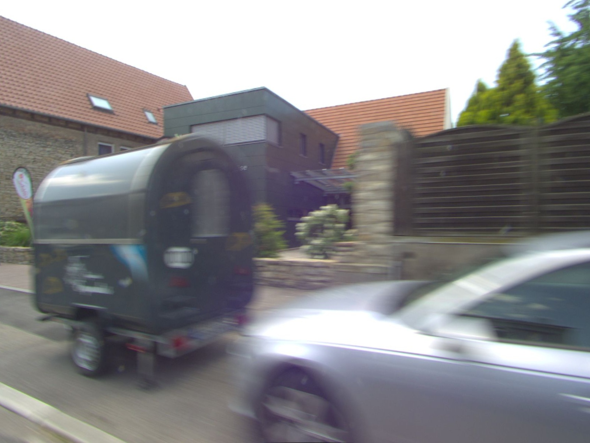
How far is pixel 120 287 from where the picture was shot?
3388 mm

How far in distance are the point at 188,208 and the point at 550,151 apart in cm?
535

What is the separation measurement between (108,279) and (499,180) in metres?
5.65

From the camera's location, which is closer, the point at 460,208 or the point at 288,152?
the point at 460,208

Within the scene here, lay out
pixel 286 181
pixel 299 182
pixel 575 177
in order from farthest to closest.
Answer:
pixel 299 182 → pixel 286 181 → pixel 575 177

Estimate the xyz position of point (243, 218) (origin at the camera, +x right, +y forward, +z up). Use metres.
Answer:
(-0.61, 4.33, 0.03)

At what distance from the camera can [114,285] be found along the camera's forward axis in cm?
348

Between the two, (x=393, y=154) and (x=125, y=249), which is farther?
(x=393, y=154)

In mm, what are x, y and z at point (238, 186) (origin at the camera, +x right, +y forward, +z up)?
(-657, 4259, 389)

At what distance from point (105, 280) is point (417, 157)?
5.14m

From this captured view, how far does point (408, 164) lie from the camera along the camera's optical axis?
6.42m

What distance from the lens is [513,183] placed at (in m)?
5.65

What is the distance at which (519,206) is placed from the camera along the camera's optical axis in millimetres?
5589

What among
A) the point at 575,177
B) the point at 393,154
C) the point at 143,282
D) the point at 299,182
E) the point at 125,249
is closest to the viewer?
the point at 143,282

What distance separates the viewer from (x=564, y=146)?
536 centimetres

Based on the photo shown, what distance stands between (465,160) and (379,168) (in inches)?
57.1

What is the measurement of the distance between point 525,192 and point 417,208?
1659 millimetres

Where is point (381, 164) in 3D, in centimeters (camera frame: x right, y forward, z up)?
(159, 660, 101)

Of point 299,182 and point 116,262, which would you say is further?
point 299,182

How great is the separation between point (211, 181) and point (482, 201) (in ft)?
14.5

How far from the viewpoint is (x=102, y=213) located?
11.5ft

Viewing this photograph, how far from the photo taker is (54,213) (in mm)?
4042

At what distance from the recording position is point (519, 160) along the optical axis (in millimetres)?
5614
